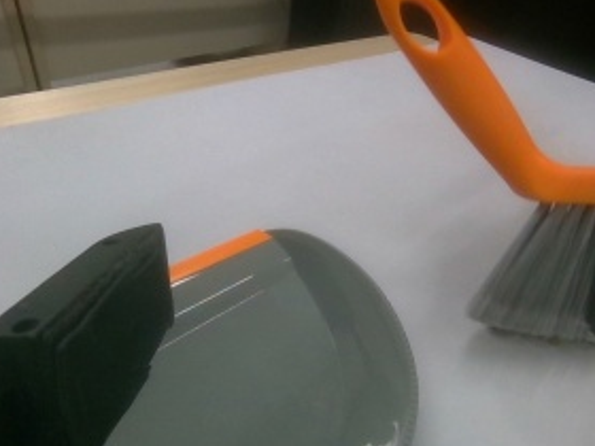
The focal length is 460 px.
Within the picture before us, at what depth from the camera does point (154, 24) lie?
1481 mm

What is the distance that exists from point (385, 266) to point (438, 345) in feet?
0.183

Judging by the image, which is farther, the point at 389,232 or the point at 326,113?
the point at 326,113

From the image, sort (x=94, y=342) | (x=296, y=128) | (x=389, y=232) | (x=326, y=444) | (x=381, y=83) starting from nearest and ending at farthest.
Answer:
(x=94, y=342)
(x=326, y=444)
(x=389, y=232)
(x=296, y=128)
(x=381, y=83)

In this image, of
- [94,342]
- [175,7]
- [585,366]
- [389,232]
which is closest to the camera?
[94,342]

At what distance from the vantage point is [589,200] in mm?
188

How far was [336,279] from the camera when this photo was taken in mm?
220

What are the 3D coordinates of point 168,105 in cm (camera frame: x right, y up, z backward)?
(-10.6, 9.8, -38.9)

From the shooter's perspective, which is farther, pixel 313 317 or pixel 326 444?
pixel 313 317

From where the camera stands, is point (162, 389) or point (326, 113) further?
point (326, 113)

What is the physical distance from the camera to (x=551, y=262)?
0.672ft

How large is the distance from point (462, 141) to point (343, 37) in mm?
1274

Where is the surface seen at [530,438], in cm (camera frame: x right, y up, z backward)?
(9.5, -8.8, -18.3)

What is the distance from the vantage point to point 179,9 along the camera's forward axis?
1500 millimetres

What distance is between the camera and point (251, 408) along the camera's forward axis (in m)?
0.184

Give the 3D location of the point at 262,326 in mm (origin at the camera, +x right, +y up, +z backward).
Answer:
(-16, -47, -215)

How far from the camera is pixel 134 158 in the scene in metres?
0.323

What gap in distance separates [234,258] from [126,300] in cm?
16.8

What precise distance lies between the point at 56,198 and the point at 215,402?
0.169 meters

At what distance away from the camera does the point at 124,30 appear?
1.435 meters

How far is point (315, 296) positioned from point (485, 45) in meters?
0.569

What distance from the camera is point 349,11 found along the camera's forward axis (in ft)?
4.825

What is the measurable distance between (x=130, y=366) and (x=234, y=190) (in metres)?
0.231
